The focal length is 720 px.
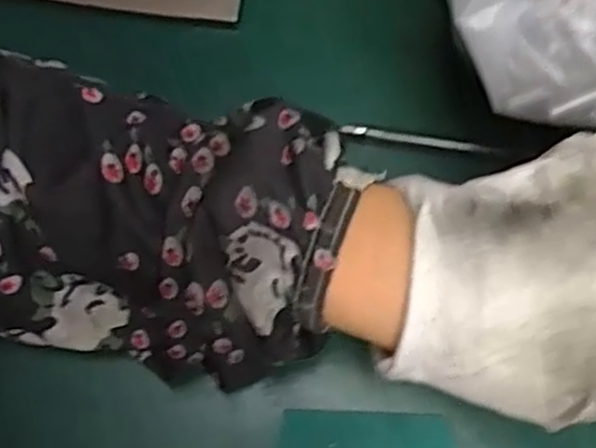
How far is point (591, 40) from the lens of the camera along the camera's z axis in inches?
9.28

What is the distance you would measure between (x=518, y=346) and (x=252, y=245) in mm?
81

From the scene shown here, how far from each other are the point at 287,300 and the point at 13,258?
0.304 ft

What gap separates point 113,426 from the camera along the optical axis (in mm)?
289

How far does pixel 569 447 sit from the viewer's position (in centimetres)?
27.8

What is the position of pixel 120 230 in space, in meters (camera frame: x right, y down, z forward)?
(-0.053, 0.003, 0.221)

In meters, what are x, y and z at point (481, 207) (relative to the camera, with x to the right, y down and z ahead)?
(0.056, -0.005, 0.216)

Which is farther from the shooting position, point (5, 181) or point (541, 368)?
point (5, 181)

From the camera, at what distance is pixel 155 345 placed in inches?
11.16

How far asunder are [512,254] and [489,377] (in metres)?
0.04

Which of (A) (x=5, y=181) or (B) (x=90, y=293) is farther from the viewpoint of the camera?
(B) (x=90, y=293)

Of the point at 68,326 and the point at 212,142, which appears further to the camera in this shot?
the point at 68,326

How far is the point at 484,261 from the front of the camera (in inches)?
7.99

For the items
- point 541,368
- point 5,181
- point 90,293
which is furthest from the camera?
point 90,293

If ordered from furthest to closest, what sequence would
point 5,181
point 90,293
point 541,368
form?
point 90,293 > point 5,181 > point 541,368

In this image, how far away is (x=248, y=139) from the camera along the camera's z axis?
0.22m

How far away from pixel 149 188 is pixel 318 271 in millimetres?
58

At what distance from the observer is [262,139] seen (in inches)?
8.79

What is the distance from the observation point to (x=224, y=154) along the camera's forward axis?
22.3cm

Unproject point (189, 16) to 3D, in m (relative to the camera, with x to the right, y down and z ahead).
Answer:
(-0.046, -0.089, 0.323)

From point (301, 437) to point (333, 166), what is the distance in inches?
4.54

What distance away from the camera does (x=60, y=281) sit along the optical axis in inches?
9.99
